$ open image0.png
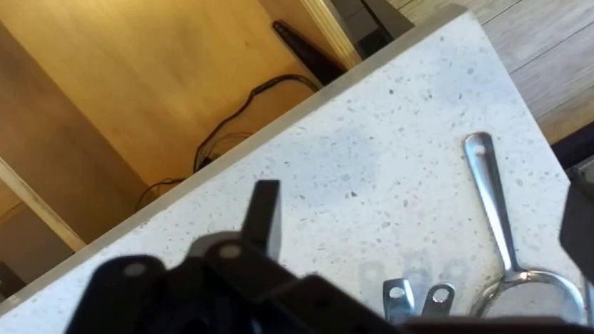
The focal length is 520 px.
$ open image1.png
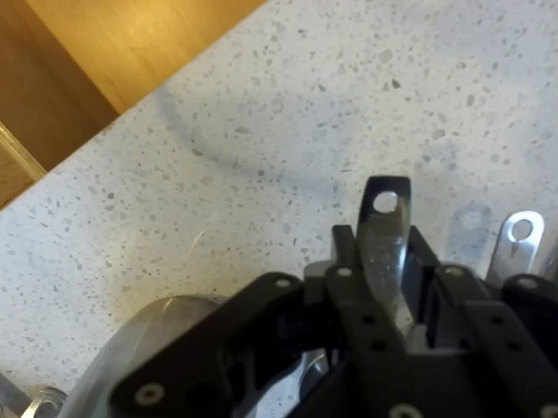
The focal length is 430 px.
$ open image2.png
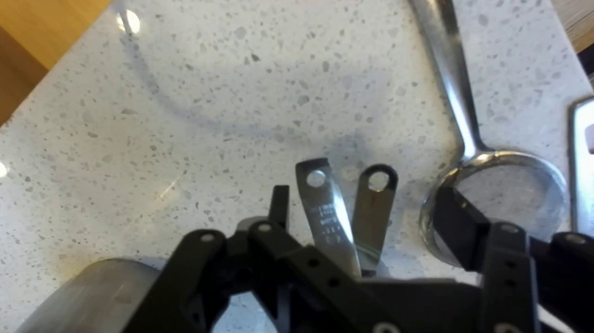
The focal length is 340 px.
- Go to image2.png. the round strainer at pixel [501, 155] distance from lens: 0.166 meters
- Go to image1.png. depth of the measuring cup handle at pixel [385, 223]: 0.158 meters
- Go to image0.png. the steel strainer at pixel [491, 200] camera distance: 0.314 meters
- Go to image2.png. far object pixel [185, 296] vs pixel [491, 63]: pixel [491, 63]
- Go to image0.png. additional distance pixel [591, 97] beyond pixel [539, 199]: 0.963 meters
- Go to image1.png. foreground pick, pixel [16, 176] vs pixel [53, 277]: pixel [53, 277]
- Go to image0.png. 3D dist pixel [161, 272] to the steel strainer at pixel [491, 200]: 0.252 meters
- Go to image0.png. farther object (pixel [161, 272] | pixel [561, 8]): pixel [561, 8]
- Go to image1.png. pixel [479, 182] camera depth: 0.192 meters
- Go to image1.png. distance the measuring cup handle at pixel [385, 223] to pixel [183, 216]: 0.103 meters
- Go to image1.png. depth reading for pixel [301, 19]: 0.174 meters
